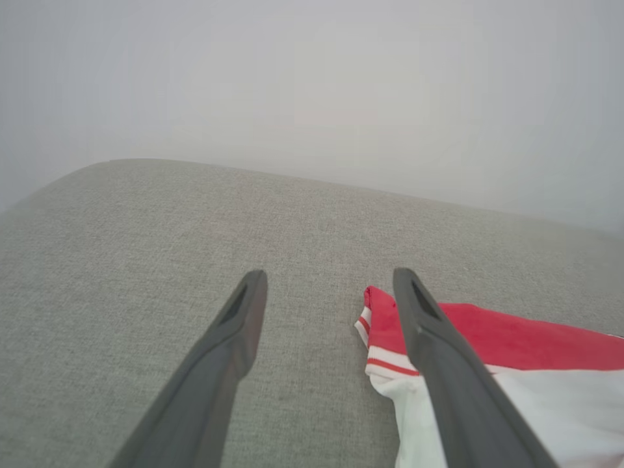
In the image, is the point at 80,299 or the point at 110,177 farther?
the point at 110,177

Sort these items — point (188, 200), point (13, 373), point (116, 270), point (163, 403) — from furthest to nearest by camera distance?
point (188, 200)
point (116, 270)
point (13, 373)
point (163, 403)

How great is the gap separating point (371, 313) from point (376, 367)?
41 mm

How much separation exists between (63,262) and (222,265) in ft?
0.407

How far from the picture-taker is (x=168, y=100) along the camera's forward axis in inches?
22.36

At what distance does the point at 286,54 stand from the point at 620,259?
0.534m

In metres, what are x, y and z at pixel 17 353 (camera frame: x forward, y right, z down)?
(0.193, -0.174, 0.071)

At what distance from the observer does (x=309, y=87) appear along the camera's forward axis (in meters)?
0.537

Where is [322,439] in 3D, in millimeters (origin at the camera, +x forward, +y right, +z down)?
(164, 5, 105)

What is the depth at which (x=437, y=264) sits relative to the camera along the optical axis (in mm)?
279

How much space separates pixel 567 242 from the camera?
338mm

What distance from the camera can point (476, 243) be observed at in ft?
1.041

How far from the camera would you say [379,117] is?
55.7 cm

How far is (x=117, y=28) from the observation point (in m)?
0.508

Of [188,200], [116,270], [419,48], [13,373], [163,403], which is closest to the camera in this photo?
[163,403]

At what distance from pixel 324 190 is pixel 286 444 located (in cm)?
28.2

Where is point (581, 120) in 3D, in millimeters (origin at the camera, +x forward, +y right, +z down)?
(525, 485, -205)

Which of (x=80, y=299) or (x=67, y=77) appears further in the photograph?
(x=67, y=77)

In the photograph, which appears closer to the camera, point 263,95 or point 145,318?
point 145,318

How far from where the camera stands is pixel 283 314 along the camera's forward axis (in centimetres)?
22.3

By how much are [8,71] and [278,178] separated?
1.781 ft

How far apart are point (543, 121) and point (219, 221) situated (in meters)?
0.581

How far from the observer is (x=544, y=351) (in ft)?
0.658
